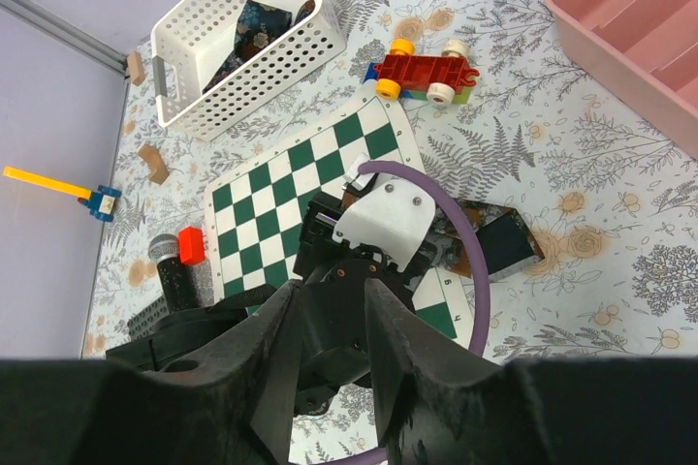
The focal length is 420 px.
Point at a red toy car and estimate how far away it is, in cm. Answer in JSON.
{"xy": [438, 77], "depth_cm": 44.8}
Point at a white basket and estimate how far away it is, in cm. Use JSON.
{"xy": [193, 34], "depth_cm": 70.5}
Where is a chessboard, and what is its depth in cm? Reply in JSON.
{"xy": [258, 198], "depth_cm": 59.0}
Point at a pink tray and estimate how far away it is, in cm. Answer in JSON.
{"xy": [658, 47], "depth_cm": 37.1}
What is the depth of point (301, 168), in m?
0.561
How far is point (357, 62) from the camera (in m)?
0.551
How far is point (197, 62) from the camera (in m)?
0.728
